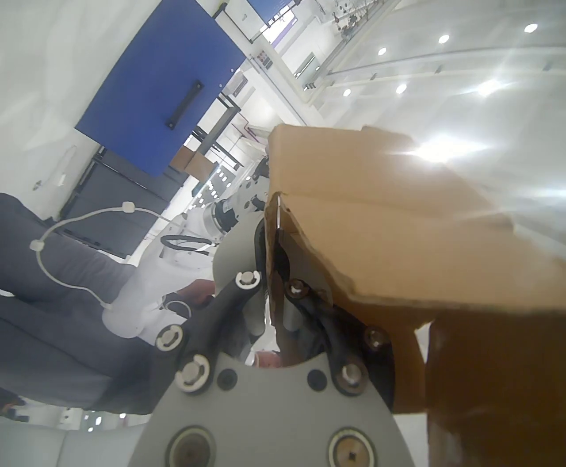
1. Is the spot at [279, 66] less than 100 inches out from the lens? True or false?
false
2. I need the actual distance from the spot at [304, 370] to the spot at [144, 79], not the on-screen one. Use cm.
About 62 centimetres apart.
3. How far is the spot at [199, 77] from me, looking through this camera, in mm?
It's about 506 millimetres away.
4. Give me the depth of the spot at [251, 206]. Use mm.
Looks like 296 millimetres.
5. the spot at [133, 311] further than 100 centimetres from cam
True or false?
false
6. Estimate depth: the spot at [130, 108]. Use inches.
18 inches from the camera.
